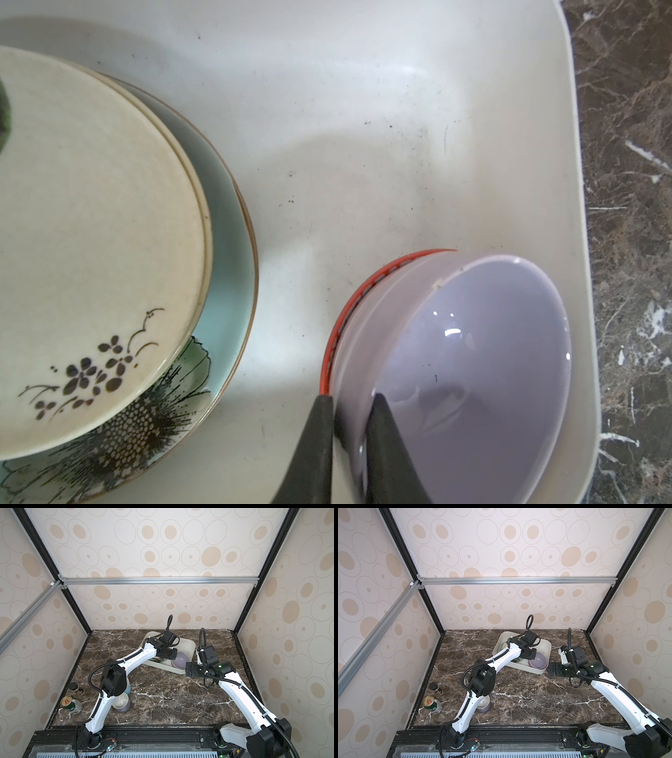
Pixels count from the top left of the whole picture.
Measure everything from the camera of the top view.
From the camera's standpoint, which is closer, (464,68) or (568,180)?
(568,180)

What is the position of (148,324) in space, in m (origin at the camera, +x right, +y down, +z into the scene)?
(-0.086, 0.031, 0.134)

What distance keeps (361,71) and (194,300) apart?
0.548 ft

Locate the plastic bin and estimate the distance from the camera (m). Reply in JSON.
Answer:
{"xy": [384, 131], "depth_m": 0.190}

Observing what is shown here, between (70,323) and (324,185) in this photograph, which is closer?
(70,323)

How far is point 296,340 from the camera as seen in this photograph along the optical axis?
17.7 cm

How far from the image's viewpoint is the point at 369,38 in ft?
0.627

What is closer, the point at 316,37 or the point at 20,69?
the point at 20,69

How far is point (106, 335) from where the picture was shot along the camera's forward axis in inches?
5.27

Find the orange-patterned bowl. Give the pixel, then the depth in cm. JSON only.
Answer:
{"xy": [473, 370], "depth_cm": 14.0}

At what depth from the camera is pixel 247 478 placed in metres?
0.173

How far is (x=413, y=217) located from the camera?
0.191 metres

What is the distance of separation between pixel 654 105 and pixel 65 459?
1.532 ft

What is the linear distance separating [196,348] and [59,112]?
117 mm

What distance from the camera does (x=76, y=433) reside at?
120 mm

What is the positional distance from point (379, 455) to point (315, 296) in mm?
116

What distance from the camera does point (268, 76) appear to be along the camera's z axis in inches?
7.12

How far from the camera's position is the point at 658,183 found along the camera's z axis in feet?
0.750

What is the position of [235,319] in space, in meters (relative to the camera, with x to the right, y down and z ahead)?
(-0.053, 0.034, 0.154)
